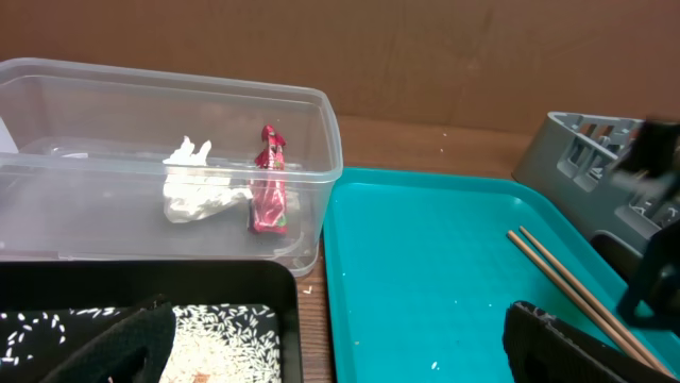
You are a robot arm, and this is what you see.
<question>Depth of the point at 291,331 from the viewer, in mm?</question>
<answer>234 mm</answer>
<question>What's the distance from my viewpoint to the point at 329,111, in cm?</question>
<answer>34.7 cm</answer>
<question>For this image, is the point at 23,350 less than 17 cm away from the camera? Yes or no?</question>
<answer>no</answer>
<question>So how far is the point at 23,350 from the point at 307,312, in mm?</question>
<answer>185 mm</answer>
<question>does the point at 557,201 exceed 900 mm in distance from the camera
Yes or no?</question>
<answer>no</answer>
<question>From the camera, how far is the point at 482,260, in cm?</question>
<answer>35.9 cm</answer>
